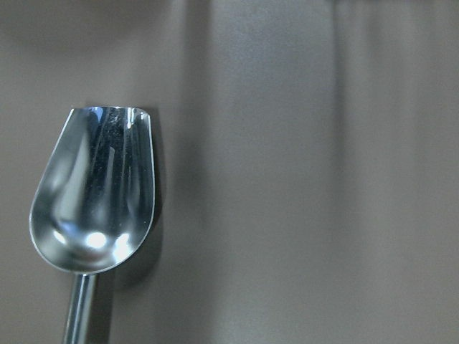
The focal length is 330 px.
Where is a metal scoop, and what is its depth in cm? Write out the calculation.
Location: (91, 211)
Edge pixels: (35, 198), (141, 242)
Apparent span = √((141 − 35)² + (242 − 198)²) = 115 px
Real span ≈ 9.3 cm
Depth = focal length × real span / apparent span = 330 × 9.3 / 115 = 26.7 cm
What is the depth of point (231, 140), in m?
0.301
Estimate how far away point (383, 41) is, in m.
0.305
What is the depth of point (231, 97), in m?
0.305
